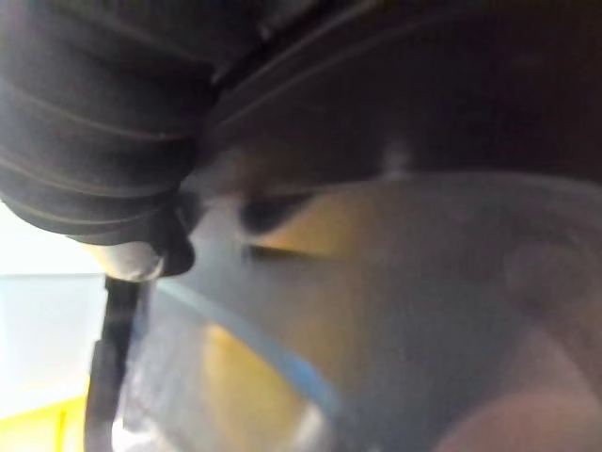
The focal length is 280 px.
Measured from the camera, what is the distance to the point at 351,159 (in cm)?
6.2

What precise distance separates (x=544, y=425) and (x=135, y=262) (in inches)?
3.51

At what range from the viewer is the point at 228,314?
0.091m

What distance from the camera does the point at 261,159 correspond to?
69 millimetres

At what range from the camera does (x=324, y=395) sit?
0.070 m

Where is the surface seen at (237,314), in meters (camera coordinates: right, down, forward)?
(-0.018, 0.024, 0.089)

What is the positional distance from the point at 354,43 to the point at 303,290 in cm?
5.5

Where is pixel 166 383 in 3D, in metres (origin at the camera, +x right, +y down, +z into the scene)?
(-0.050, 0.056, 0.110)

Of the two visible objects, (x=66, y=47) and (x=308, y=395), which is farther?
(x=308, y=395)

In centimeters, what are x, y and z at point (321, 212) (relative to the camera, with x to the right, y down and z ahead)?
(0.7, -0.7, 6.9)

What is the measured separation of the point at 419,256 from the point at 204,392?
0.273 ft

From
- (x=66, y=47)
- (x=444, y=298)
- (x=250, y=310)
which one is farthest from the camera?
(x=250, y=310)

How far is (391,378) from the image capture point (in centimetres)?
6.1

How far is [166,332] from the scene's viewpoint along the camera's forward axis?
11.2cm

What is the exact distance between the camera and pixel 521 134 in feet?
0.155

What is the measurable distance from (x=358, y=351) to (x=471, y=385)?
0.073 feet

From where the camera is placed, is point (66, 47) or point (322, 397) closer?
point (66, 47)

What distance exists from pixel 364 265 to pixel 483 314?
0.98 inches

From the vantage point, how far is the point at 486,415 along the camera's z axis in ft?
0.158

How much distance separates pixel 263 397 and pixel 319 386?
0.018 meters

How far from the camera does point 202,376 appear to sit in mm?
98

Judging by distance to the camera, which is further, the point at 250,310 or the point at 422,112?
the point at 250,310

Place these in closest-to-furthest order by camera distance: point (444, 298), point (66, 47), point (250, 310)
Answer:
point (66, 47) < point (444, 298) < point (250, 310)
